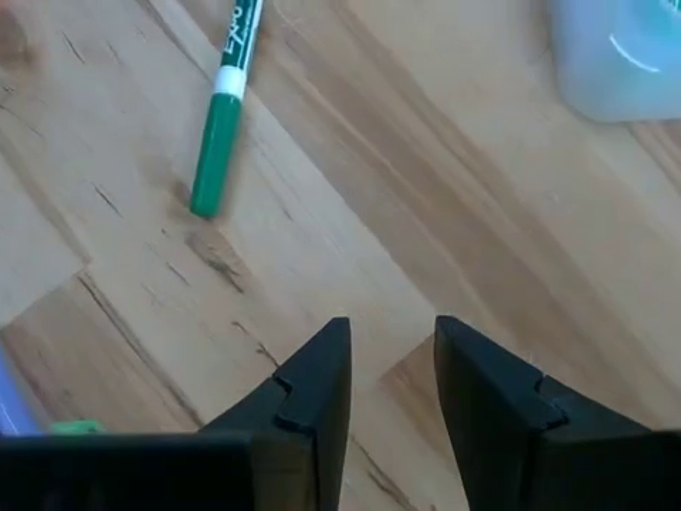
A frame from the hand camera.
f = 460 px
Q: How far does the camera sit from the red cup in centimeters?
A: no red cup visible
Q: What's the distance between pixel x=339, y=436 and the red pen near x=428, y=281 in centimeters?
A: red pen not found
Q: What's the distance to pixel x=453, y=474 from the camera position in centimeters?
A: approx. 15.5 centimetres
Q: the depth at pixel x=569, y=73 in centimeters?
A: approx. 16.8 centimetres
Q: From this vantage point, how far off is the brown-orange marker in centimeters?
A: can't see any brown-orange marker
